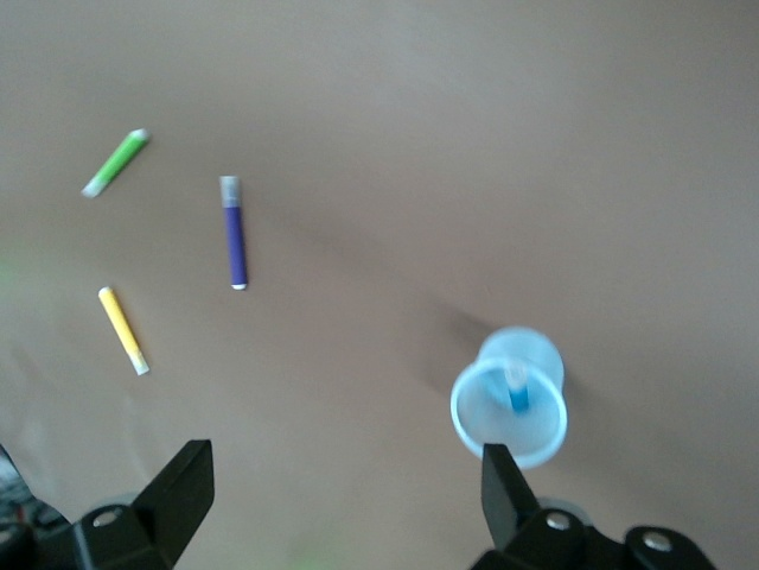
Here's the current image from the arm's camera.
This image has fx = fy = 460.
[INFO] the marker located at 517,392 depth (from camera) (centimetres): 43.9
[INFO] the cup located at 534,441 lateral position vs fingertips (centimetres; positive means right): 13.9
[INFO] axial distance tip to the cup located at 534,441 (centimetres): 20.5
